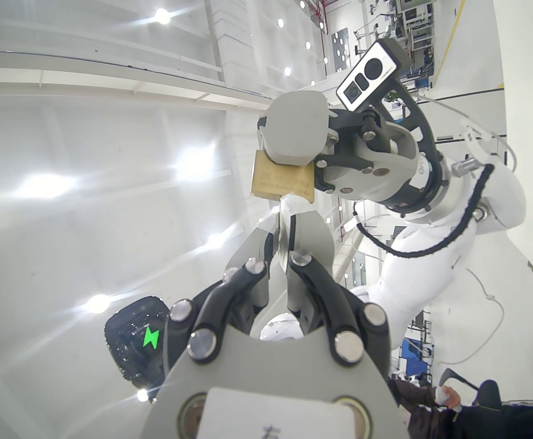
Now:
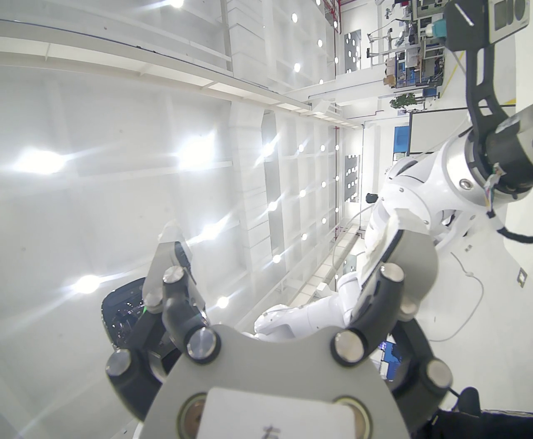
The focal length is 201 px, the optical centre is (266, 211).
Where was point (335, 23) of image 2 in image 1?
[321, 24]
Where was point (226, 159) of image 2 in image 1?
[226, 168]
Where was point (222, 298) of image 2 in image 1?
hidden
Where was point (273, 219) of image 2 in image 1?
hidden
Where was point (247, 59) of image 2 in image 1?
[238, 68]
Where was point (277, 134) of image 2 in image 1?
hidden
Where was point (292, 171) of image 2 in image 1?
hidden
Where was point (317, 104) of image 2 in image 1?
hidden
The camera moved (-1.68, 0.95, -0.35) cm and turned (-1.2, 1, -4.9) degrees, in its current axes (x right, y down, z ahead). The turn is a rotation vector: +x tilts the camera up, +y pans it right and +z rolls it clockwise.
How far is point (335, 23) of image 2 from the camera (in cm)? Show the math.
Match in image 1: (321, 24)
Lens distortion: too large to triangulate
Depth ≈ 618.1 cm
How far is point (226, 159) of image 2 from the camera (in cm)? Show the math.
Match in image 1: (226, 168)
Lens distortion: small
Corrected for the turn = (226, 168) rotated by (1.2, -1, 4.9) degrees = (226, 160)
Parallax in y = 160 - 159 = 1 px, too small to triangulate
Depth ≈ 399.0 cm
